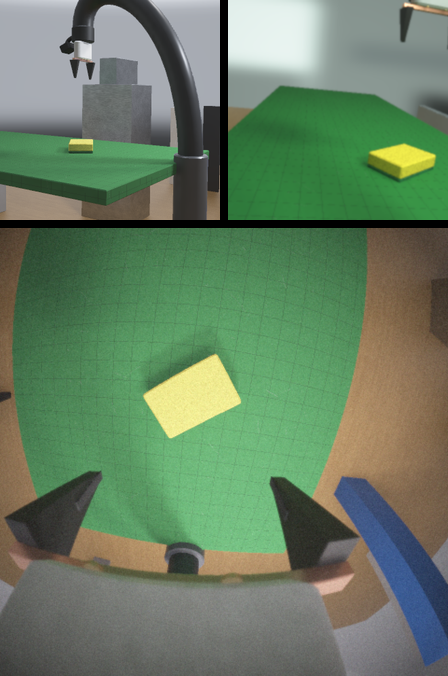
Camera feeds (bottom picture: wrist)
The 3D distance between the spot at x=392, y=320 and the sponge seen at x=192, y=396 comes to 155 centimetres.
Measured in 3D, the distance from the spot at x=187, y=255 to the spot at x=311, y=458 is 37 centimetres.
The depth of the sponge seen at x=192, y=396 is 28 centimetres.
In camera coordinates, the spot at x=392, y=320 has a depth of 96 centimetres.
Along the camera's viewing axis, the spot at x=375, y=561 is 180 centimetres out.
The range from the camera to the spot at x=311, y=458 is 36 centimetres.
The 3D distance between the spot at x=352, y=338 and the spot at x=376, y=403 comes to 126 centimetres.
